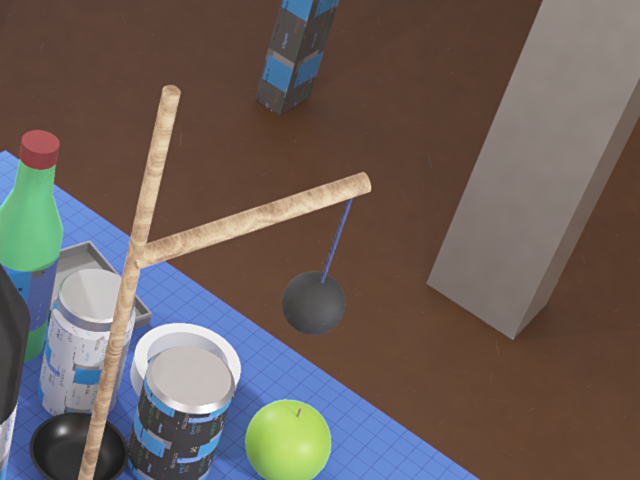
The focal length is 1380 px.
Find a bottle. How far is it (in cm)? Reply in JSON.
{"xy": [33, 232], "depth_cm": 114.3}
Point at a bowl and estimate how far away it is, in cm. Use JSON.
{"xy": [67, 447], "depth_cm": 117.7}
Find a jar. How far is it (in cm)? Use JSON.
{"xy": [81, 342], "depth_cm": 113.2}
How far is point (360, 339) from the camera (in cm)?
233.8
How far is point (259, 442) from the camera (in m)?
1.17
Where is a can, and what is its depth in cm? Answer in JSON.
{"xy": [180, 415], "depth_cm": 110.6}
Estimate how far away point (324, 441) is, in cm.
118.3
